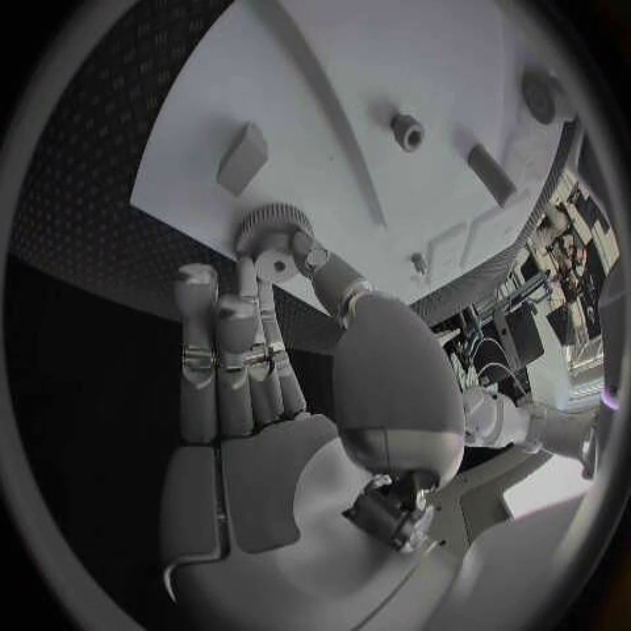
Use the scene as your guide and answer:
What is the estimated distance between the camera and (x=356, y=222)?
0.439 feet

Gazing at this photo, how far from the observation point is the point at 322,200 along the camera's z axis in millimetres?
111

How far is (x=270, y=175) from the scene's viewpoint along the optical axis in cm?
8.9

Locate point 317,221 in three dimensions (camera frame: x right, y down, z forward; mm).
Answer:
(5, -56, 125)

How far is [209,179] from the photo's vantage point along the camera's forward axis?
8.0cm

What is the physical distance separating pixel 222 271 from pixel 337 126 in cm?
12.8

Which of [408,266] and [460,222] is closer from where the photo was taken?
[460,222]

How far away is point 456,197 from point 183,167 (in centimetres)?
21.4

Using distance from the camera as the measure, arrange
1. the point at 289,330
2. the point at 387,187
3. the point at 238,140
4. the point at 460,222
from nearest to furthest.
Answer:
the point at 238,140
the point at 387,187
the point at 460,222
the point at 289,330

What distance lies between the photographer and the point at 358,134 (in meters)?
0.068

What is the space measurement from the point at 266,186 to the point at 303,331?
0.776ft

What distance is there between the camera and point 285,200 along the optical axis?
0.346 ft

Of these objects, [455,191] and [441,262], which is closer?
[455,191]

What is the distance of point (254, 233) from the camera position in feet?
0.349

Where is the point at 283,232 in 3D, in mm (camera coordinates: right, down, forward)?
(-18, -44, 110)

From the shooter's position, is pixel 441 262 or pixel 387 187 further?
pixel 441 262

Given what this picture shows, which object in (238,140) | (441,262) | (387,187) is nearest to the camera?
(238,140)

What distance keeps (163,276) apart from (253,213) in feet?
0.336

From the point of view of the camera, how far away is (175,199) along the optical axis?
80 mm

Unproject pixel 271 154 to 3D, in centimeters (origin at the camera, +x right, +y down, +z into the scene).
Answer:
(-2.1, -7.0, 8.0)

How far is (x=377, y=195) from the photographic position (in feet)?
0.326

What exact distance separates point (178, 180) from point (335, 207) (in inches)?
4.09

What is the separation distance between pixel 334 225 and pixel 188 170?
10.6cm
